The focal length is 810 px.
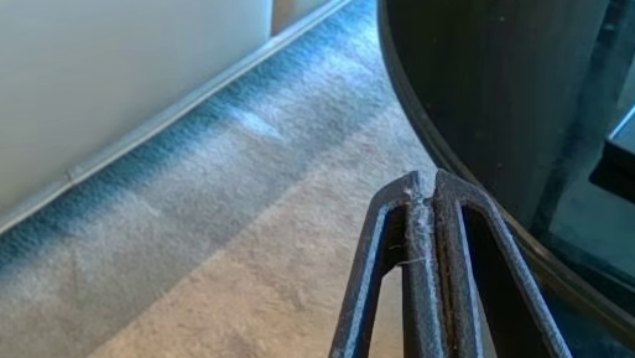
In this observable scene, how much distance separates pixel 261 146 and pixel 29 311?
0.431 m

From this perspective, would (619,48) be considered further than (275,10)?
No

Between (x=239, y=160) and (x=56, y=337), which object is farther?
(x=239, y=160)

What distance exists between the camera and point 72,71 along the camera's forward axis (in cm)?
92.0

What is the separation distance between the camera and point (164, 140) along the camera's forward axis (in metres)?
1.280

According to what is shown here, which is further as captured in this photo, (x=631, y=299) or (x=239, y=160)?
(x=239, y=160)

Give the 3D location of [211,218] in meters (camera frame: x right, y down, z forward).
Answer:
(-0.149, 0.060, 1.160)

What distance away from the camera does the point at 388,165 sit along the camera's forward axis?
124.4 cm

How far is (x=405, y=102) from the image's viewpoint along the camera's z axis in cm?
62.9

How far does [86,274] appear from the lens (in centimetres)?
107.2

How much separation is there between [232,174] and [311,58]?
1.037 ft

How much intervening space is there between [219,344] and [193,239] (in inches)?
7.43

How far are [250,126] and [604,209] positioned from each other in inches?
32.69

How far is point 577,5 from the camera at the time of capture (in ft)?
2.415

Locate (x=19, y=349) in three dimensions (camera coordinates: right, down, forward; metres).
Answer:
(-0.356, 0.207, 0.975)

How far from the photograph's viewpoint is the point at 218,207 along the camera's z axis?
1.177 m

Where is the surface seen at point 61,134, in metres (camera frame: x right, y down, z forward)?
(-0.292, -0.048, 0.954)

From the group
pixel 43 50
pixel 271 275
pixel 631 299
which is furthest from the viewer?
pixel 271 275

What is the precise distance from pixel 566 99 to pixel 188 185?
69.7 centimetres

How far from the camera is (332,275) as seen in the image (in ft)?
3.520

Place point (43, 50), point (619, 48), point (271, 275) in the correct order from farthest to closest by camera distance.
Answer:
point (271, 275) > point (43, 50) > point (619, 48)

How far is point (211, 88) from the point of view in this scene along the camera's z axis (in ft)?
3.861

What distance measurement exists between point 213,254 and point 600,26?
1.987 ft
